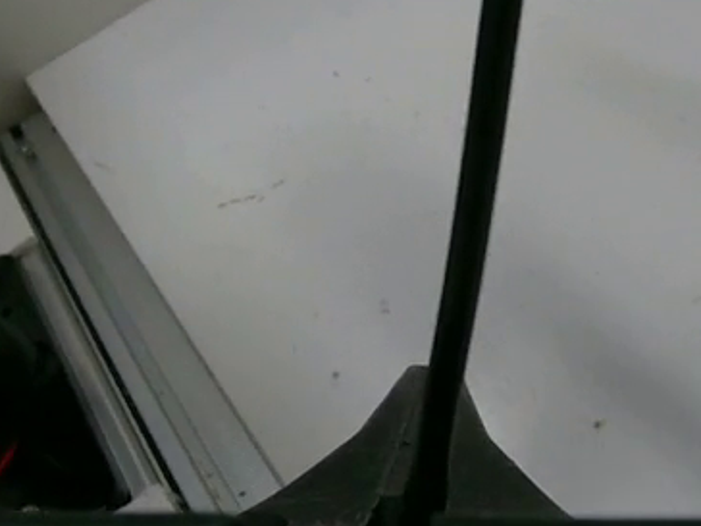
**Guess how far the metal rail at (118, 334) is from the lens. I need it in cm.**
41.6

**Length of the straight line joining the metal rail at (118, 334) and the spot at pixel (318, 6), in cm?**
26.1

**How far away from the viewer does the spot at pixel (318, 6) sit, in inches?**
20.9

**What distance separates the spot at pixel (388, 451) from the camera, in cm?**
9.9

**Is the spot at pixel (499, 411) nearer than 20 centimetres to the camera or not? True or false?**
False.

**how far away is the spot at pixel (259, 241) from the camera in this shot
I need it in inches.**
16.3

